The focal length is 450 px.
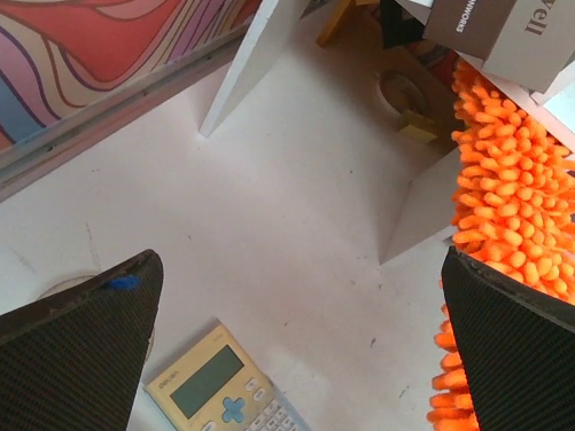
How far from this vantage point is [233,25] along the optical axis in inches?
24.90

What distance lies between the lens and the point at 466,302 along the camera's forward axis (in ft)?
0.41

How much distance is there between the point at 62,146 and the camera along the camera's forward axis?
46.1 cm

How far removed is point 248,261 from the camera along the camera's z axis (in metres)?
0.43

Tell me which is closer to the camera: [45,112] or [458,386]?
[458,386]

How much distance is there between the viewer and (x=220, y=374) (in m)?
0.36

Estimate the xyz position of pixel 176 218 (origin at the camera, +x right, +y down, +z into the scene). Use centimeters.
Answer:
(-10.3, 0.3, 42.3)

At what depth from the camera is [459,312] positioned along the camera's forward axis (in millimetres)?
131

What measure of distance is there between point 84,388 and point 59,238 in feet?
1.00

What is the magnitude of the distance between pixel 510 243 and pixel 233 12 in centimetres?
48.5

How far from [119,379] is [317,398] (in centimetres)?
31.8

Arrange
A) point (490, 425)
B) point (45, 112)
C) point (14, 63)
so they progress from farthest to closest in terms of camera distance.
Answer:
1. point (45, 112)
2. point (14, 63)
3. point (490, 425)

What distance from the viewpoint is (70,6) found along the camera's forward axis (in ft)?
1.17

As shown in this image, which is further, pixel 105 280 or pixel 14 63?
pixel 14 63

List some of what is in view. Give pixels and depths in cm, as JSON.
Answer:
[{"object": "calculator", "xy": [238, 401], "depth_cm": 35.8}, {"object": "duster", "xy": [519, 195], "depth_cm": 28.6}]

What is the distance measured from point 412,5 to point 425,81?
463 millimetres

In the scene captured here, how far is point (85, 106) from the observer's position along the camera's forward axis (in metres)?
0.48

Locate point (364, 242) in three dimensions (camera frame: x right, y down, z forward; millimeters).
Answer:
(87, 30, 509)
